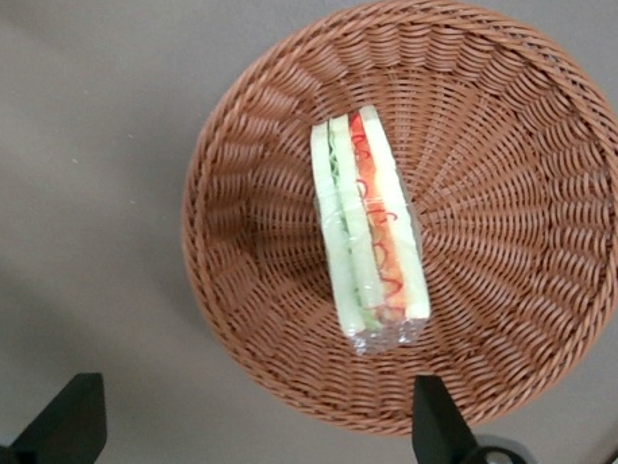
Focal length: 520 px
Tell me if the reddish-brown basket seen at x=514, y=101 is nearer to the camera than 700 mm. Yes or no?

Yes.

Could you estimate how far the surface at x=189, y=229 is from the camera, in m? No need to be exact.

Approx. 0.35 m.

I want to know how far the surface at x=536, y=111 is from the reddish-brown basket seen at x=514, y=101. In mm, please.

Approx. 16 mm.

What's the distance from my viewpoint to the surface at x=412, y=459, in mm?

Approx. 445 mm.

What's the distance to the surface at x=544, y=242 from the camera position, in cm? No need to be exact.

Approx. 39 cm.

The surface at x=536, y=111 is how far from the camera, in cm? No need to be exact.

Approx. 35 cm.

